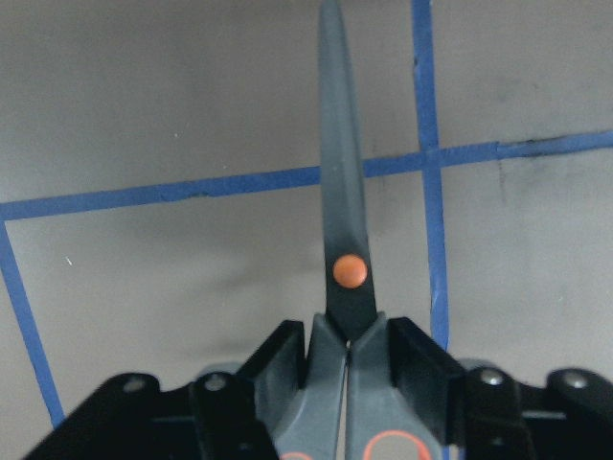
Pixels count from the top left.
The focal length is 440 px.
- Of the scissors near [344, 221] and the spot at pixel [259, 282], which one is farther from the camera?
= spot at pixel [259, 282]
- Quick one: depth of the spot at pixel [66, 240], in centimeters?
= 25.0
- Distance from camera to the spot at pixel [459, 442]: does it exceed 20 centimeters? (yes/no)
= no
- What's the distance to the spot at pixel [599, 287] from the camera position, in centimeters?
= 26.1
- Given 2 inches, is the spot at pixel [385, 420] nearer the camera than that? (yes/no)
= no
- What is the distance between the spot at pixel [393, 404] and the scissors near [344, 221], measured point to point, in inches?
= 2.3
